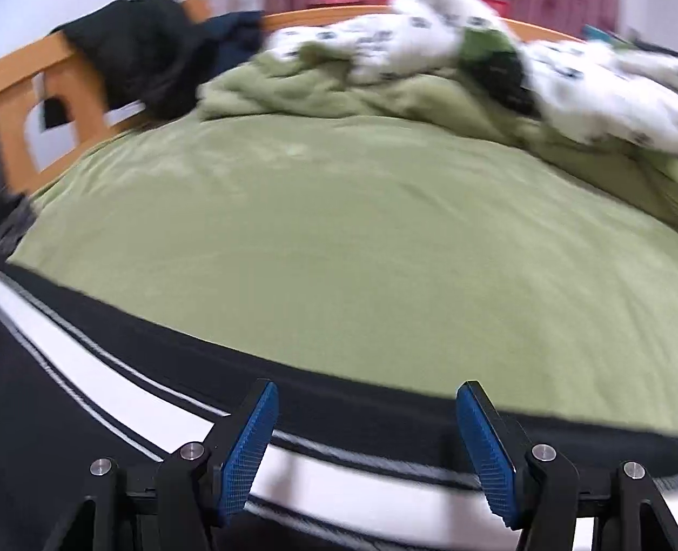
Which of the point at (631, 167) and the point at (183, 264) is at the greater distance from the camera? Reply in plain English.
The point at (631, 167) is further.
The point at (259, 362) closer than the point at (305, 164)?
yep
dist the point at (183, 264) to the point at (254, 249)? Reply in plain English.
~71 mm
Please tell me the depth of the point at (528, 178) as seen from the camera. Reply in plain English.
The depth is 399 mm.
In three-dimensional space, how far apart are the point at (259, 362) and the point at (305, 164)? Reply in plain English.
Straight line: 316 mm.
